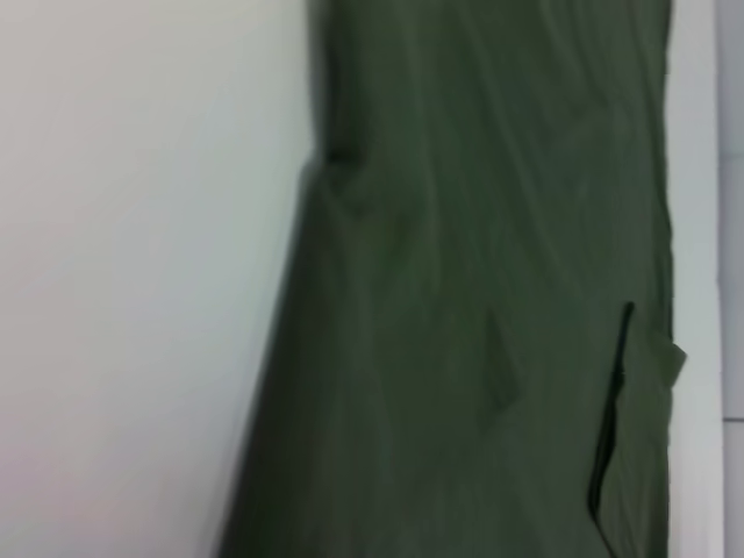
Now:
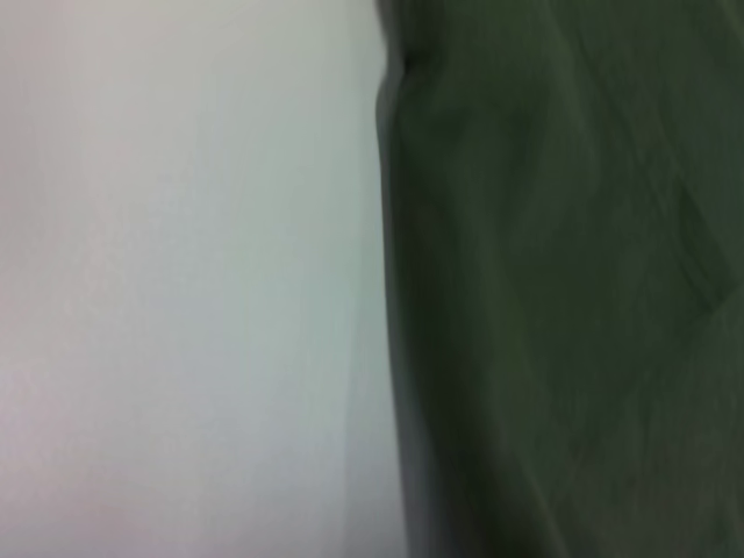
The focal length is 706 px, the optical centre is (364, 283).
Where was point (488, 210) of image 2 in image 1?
[365, 284]
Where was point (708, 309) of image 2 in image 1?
[497, 414]
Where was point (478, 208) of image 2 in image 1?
[359, 279]
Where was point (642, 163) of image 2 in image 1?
[466, 285]
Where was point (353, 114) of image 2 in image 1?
[282, 179]
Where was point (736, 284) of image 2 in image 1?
[517, 399]
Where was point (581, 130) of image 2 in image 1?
[432, 245]
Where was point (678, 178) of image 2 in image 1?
[488, 304]
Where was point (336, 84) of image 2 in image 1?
[274, 152]
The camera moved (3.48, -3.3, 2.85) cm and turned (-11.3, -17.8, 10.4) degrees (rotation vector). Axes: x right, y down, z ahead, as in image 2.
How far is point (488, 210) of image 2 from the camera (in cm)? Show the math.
Same point in image 1: (365, 284)
Lens distortion: small
With the camera's turn undone = (365, 284) rotated by (11.3, 17.8, -10.4) degrees = (580, 118)
Shift in x = 580 - 488 = 92 px
Pixels from centre = 580 - 364 = 216 px
Depth = (focal length * move right - pixels from centre * move ahead) / shift = (706 * 3.48 - 216 * 2.85) / 92 = (2456.88 - 615.6) / 92 = 1841.28 / 92 = 20.0 cm
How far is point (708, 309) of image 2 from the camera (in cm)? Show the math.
Same point in image 1: (497, 414)
Lens distortion: small
With the camera's turn undone = (497, 414) rotated by (11.3, 17.8, -10.4) degrees = (754, 230)
Shift in y = 230 - 309 = -79 px
Pixels from centre = 230 - 283 = -53 px
Depth = (focal length * move down - pixels from centre * move ahead) / shift = (706 * (-3.3) - (-53) * 2.85) / (-79) = (-2329.8 - (-151.05)) / (-79) = -2178.75 / (-79) = 27.6 cm
